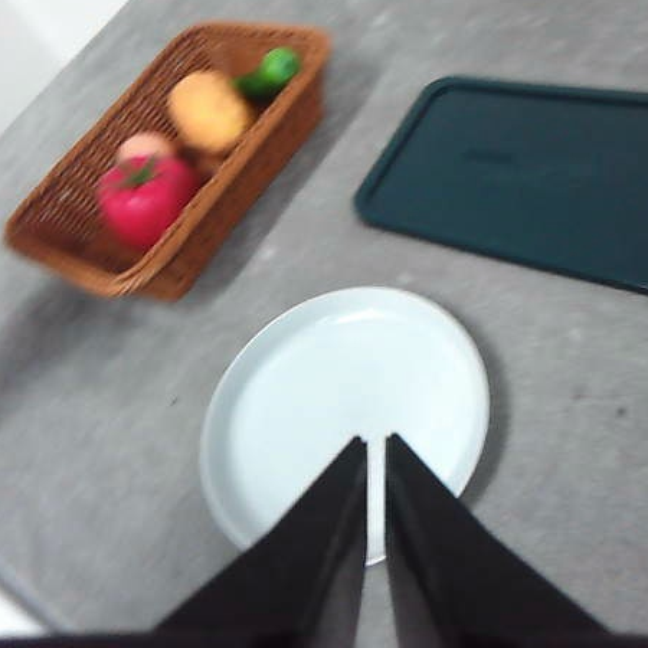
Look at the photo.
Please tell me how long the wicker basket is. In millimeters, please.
286
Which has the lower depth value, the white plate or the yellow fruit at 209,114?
white plate
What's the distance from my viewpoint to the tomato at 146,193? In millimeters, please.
506
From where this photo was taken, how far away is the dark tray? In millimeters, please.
437
